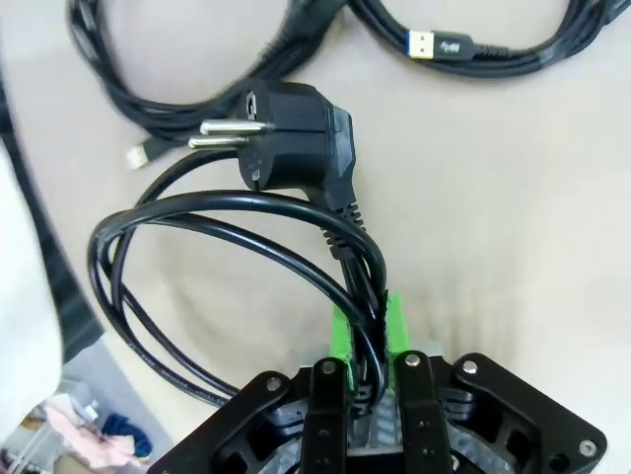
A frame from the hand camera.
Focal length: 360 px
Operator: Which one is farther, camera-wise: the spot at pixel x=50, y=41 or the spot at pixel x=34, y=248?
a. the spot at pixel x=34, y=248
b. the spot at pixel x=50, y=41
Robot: a. the spot at pixel x=34, y=248
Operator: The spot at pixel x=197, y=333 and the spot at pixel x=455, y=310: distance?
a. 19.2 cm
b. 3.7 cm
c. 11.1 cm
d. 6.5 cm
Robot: a. 19.2 cm
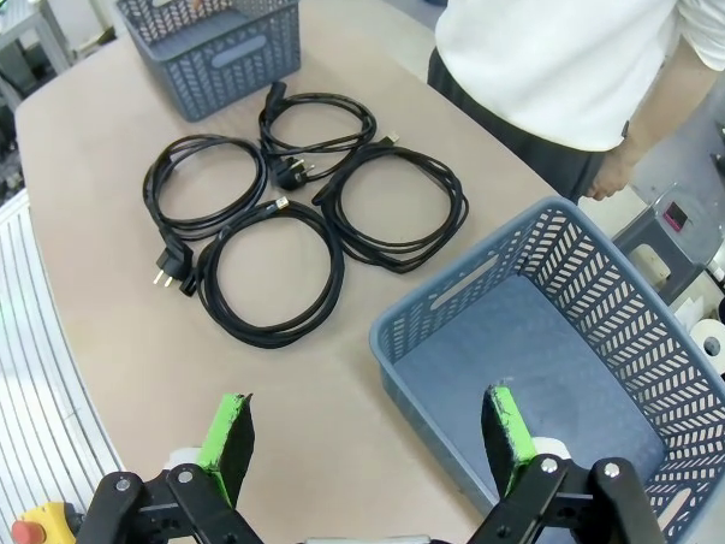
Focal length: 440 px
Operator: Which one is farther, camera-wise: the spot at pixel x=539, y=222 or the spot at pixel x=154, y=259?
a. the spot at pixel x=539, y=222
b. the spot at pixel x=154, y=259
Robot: b. the spot at pixel x=154, y=259
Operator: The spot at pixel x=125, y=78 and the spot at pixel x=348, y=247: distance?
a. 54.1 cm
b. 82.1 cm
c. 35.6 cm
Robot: a. 54.1 cm
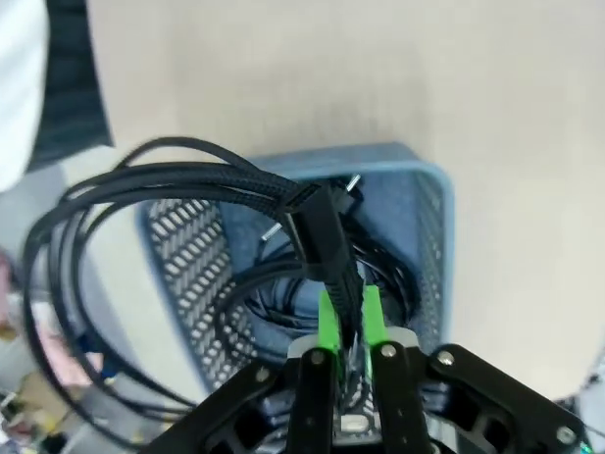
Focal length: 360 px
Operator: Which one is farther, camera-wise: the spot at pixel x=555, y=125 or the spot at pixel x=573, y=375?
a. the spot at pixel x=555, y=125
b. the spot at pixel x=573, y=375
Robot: b. the spot at pixel x=573, y=375
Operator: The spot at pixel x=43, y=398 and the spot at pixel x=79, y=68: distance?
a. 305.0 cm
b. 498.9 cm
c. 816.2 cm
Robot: a. 305.0 cm
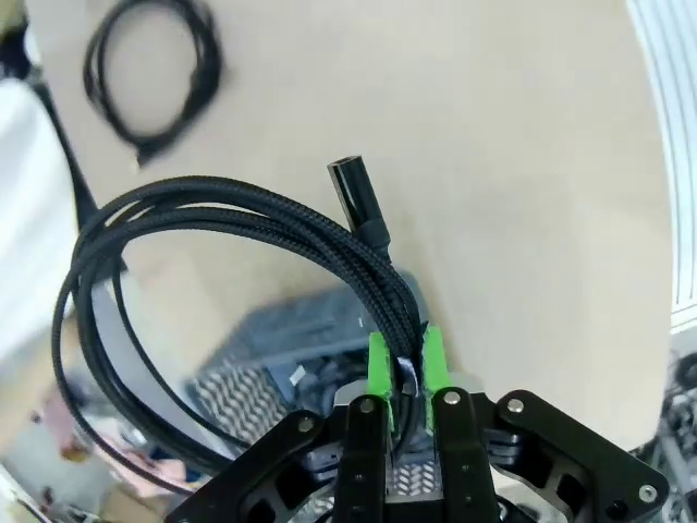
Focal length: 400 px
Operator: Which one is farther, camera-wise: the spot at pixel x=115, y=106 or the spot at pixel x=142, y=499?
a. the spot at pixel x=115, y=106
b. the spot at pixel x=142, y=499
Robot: b. the spot at pixel x=142, y=499
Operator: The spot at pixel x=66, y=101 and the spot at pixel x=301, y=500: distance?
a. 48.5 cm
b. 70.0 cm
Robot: a. 48.5 cm
